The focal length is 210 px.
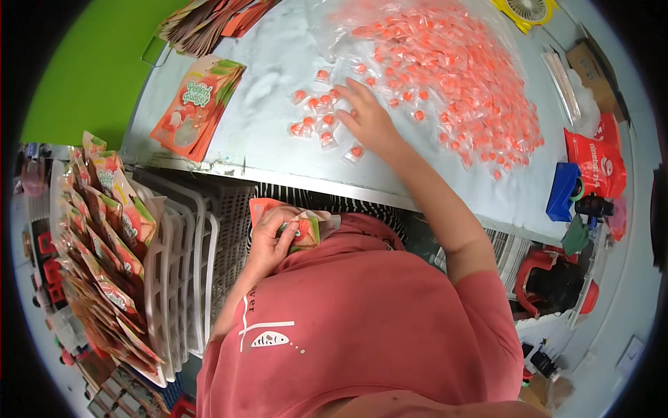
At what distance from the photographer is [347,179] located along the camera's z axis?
41.9 cm

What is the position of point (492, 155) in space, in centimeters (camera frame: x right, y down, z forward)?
(36.9, -15.1, 40.7)

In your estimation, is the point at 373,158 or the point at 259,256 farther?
the point at 373,158

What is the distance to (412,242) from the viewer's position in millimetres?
1137

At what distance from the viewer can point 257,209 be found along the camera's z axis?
1.509 feet

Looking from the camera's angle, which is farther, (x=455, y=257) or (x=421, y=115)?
(x=421, y=115)

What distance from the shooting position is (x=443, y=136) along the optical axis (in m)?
0.402

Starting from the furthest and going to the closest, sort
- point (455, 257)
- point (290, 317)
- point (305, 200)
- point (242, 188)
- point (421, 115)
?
1. point (242, 188)
2. point (305, 200)
3. point (421, 115)
4. point (455, 257)
5. point (290, 317)

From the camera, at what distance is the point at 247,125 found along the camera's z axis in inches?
15.37

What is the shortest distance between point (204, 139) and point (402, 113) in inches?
17.13

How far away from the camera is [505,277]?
641 millimetres

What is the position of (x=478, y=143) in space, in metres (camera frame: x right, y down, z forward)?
(0.315, -0.168, 0.389)

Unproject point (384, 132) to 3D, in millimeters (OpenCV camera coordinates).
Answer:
(74, -142, 330)

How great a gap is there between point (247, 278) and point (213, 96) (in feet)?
1.301

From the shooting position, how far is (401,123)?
1.346 feet

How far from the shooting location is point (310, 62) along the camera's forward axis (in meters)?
0.371

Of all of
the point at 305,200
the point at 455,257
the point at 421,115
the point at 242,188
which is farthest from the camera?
the point at 242,188

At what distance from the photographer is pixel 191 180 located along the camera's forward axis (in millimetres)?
562

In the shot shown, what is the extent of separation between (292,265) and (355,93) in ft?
1.032

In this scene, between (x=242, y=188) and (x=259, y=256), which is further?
(x=242, y=188)

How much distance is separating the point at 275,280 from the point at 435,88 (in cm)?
49.0

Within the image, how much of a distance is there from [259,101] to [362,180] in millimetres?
280

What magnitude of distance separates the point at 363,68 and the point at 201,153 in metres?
0.400
